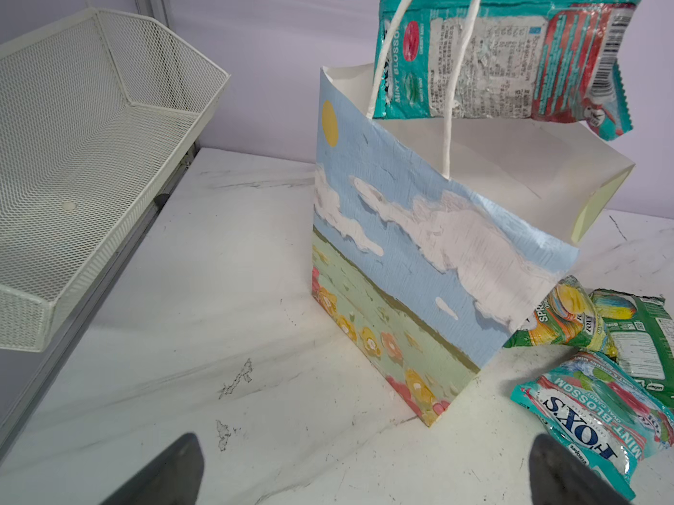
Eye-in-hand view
Getting the teal packet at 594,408 to the paper bag at 439,257 means moving it which way on screen, right or left?
Answer:
left
In the image, to move the teal packet to the paper bag at 439,257, is the direction down or up?
Answer:
up
With the teal packet as the destination, does the paper bag at 439,257 travel closer to the camera or farther from the camera?
Answer:
farther
